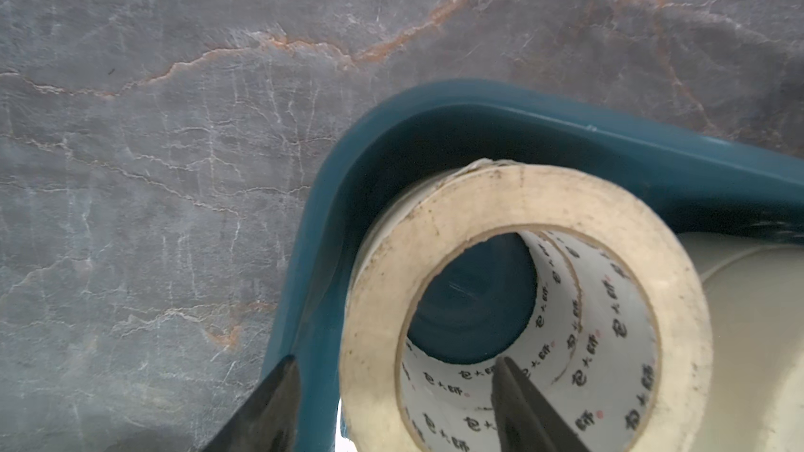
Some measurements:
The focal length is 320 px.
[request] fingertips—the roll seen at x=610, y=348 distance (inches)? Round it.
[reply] 3
